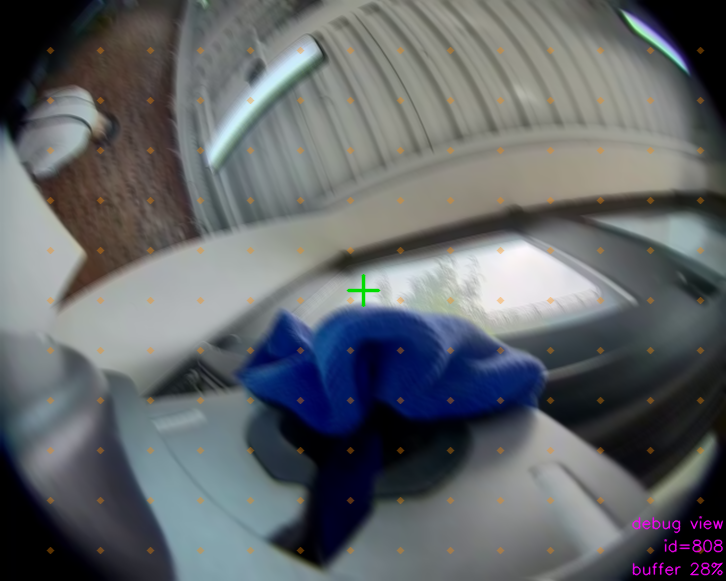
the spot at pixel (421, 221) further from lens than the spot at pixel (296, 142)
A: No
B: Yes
A
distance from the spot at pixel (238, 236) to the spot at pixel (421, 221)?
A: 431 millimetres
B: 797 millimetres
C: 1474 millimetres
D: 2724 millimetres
B
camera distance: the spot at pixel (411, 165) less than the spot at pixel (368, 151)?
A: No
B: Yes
B
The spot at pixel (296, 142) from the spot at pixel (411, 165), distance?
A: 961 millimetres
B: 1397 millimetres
A
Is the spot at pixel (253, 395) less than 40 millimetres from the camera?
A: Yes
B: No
B
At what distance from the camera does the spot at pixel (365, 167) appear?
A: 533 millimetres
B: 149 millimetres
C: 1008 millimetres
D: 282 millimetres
C
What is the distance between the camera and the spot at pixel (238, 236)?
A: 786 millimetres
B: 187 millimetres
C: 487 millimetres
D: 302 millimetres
C
